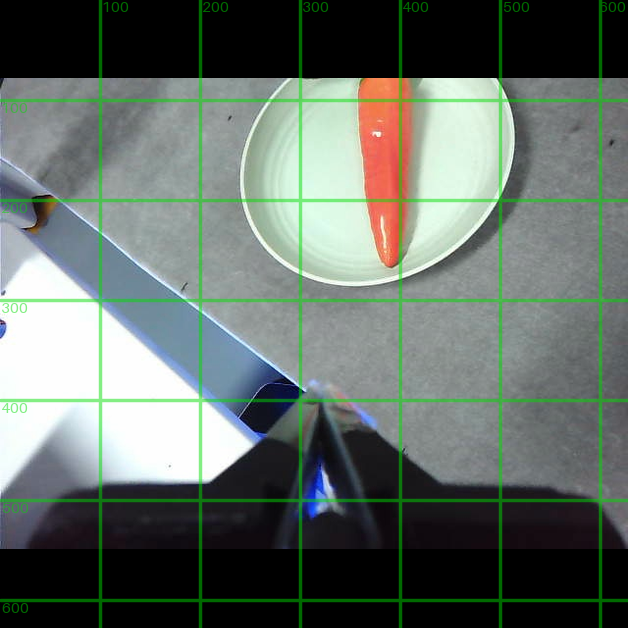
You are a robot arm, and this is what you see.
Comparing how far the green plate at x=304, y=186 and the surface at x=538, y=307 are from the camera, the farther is the green plate at x=304, y=186.
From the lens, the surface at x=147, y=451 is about 13.9 inches away.
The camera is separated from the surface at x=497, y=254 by 11.8 inches.
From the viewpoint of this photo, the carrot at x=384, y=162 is 12.1 inches away.
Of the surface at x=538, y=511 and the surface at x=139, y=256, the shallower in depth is the surface at x=538, y=511.
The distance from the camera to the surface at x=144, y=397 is 14.3 inches.
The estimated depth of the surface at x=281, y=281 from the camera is 13.7 inches.
